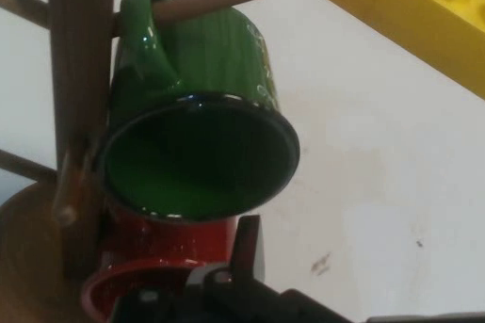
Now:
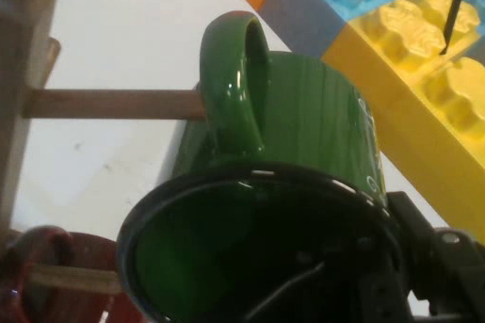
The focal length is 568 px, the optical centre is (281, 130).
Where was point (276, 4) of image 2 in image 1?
out of view
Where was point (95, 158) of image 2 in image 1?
hidden
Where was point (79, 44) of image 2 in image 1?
hidden
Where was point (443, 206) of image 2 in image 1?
[449, 76]
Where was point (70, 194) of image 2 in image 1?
hidden
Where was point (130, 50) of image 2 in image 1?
hidden
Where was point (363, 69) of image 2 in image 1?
out of view
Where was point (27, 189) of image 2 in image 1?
hidden
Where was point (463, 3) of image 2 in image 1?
out of view
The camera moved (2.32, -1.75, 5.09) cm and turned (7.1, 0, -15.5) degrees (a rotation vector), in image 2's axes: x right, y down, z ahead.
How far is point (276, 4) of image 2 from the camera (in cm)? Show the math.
Same point in image 1: out of view, so can't triangulate
Estimated depth ≈ 103.3 cm
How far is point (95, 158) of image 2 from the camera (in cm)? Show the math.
Same point in image 1: hidden, so can't triangulate
Estimated depth ≈ 48.5 cm
